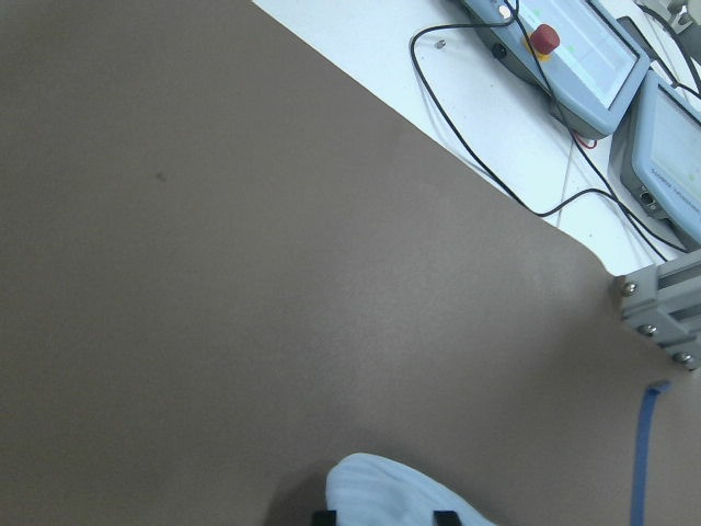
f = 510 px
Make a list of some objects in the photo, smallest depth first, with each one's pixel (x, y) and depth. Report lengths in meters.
- white cloth: [364, 489], 0.178 m
- metal bracket: [663, 302], 0.285 m
- blue tape strip: [645, 416], 0.287 m

